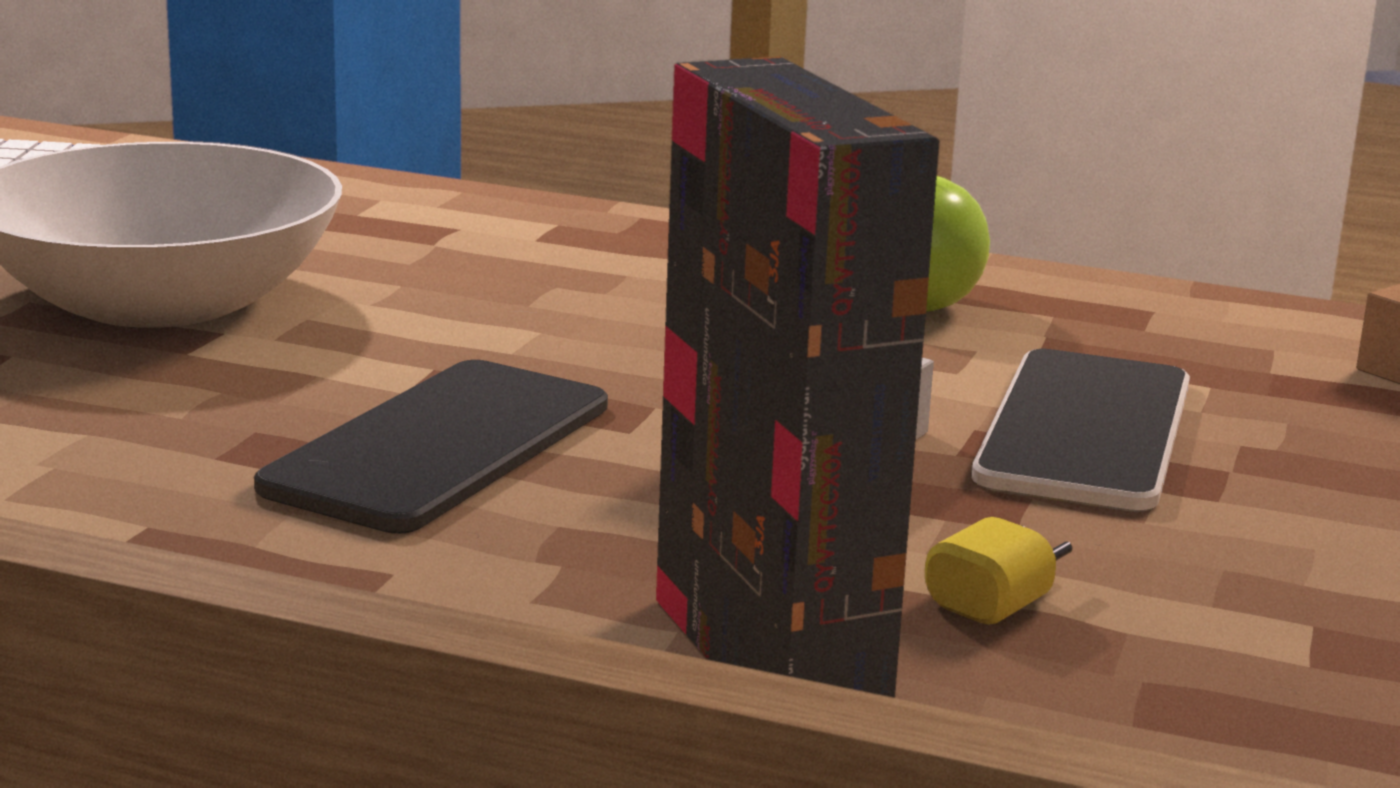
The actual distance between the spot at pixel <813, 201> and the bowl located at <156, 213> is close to 55.7 cm.
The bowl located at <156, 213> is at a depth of 107.0 cm.
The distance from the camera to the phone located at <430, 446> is 84.9 cm.
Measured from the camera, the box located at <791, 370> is 62.7 cm away.
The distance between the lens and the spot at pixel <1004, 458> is 86.0 cm.
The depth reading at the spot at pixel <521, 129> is 454.2 cm.
